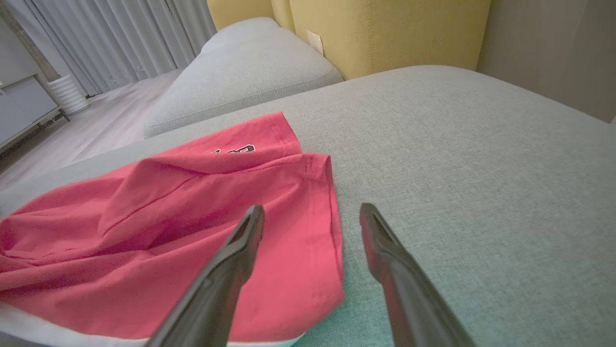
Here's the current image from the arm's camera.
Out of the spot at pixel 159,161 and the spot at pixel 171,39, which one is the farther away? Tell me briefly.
That's the spot at pixel 171,39.
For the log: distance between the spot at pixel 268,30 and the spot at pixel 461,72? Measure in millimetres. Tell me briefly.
Estimated: 1187 mm.
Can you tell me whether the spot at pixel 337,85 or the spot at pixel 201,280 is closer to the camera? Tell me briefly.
Looks like the spot at pixel 201,280.
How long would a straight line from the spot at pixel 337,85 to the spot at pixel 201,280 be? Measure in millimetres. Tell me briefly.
It comes to 404 mm.
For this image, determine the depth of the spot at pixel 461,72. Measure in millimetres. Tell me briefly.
Maybe 371 mm.
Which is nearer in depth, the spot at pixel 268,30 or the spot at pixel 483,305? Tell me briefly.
The spot at pixel 483,305 is closer to the camera.
